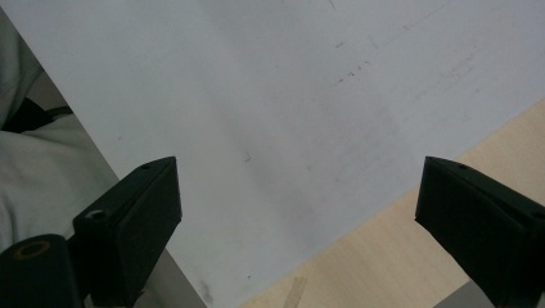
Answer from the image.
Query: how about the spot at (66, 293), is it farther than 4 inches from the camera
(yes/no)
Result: no
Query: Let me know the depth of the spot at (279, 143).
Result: 9.4 inches
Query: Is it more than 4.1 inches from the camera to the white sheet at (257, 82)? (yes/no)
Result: yes
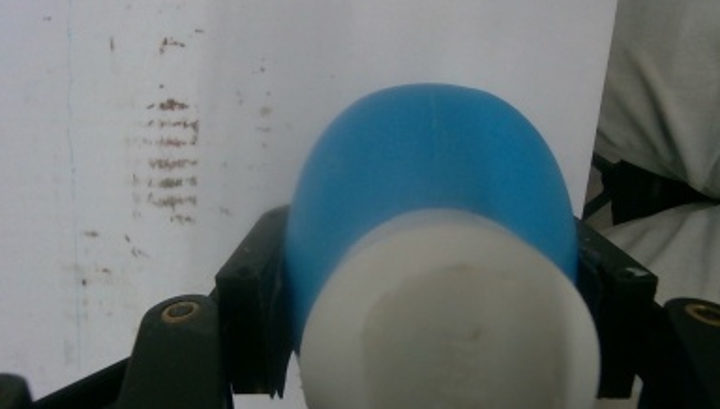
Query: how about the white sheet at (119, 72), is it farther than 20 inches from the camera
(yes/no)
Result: no
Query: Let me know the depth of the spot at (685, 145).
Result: 13.5 inches
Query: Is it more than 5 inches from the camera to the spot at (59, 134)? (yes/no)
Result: yes
